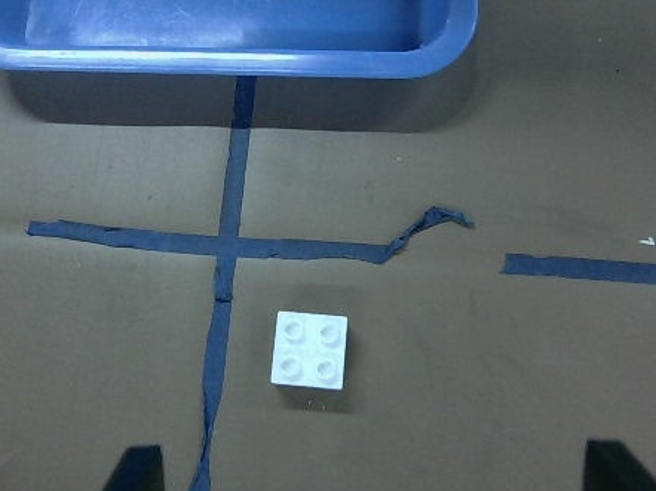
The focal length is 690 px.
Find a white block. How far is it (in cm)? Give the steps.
Pixel: (310, 338)
Edge pixels: (306, 387), (312, 314)
Apparent span = √((312 − 306)² + (387 − 314)²) = 73 px
Physical span ≈ 3.1 cm
Depth = focal length × physical span / apparent span = 690 × 3.1 / 73 = 29.3 cm
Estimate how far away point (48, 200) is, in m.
0.35
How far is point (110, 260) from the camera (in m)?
0.34
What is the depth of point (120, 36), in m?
0.37
